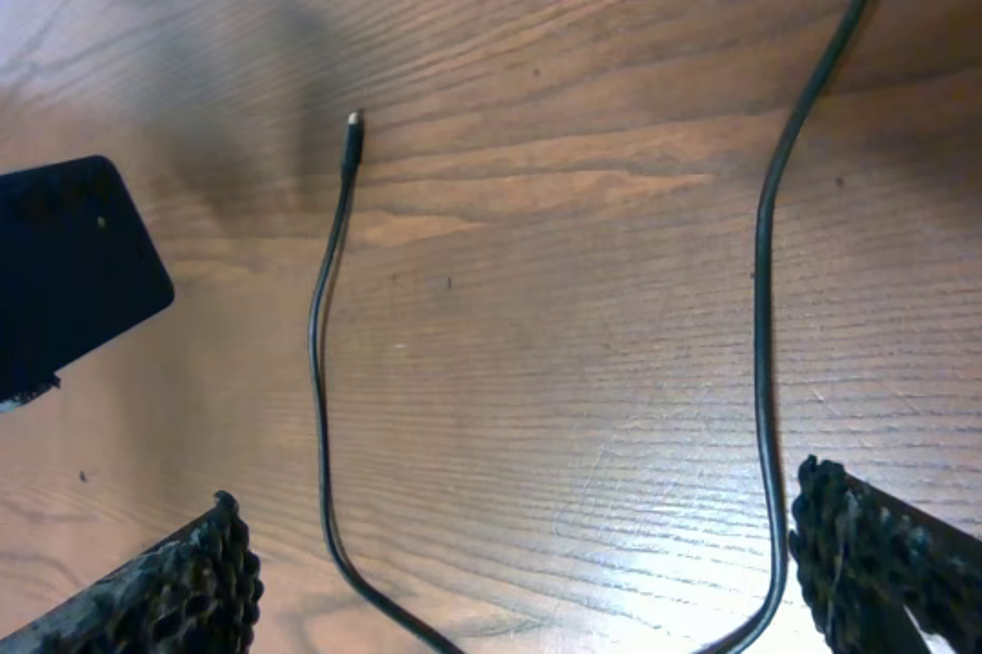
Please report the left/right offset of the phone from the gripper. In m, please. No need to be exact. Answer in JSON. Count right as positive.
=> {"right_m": -0.18}
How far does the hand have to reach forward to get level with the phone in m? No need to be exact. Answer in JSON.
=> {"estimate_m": 0.15}
